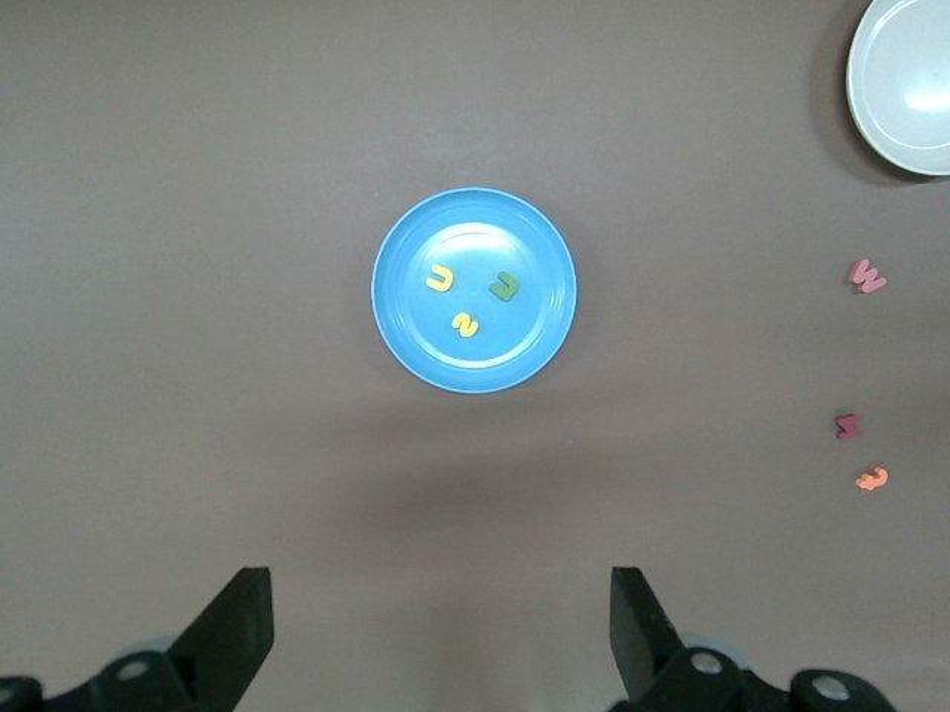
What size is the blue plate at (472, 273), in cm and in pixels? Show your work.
Physical span: about 19.7 cm
Opposite edges: (371, 290), (575, 290)
Apparent span = 575 - 371 = 204 px
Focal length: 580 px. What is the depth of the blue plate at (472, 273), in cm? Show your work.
Depth = focal length * physical span / apparent span = 580 * 19.7 / 204 = 56.0 cm
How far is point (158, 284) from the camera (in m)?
0.571
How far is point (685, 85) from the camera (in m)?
0.552
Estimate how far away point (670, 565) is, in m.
0.630
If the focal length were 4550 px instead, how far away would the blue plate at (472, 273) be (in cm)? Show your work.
Depth = focal length * physical span / apparent span = 4550 * 19.7 / 204 = 439.4 cm
